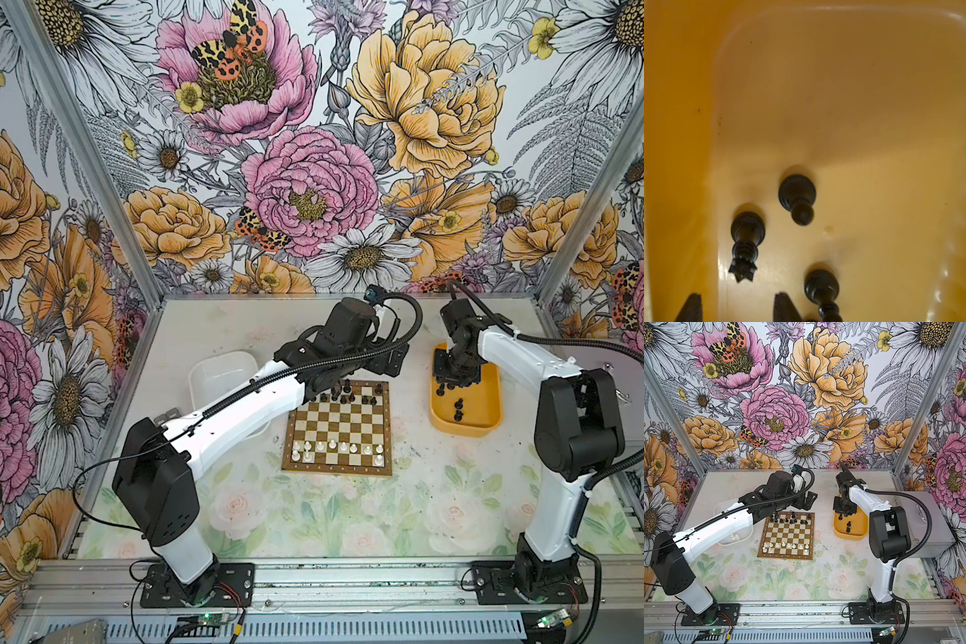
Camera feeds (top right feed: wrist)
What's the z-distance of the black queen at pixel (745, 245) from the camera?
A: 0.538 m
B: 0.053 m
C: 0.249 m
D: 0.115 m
D

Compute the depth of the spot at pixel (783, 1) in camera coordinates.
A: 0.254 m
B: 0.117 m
B

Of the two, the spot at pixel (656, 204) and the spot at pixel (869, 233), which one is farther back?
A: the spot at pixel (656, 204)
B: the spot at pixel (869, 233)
B

